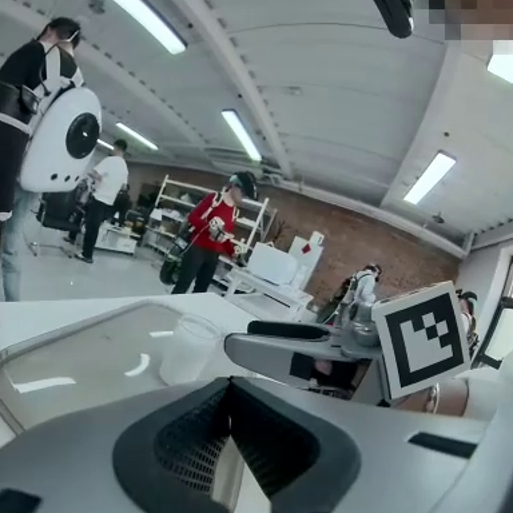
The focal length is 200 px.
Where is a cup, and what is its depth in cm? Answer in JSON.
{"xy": [191, 346], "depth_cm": 22.6}
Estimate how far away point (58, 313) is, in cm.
25.3
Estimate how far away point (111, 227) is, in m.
3.296
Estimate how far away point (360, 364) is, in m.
0.129
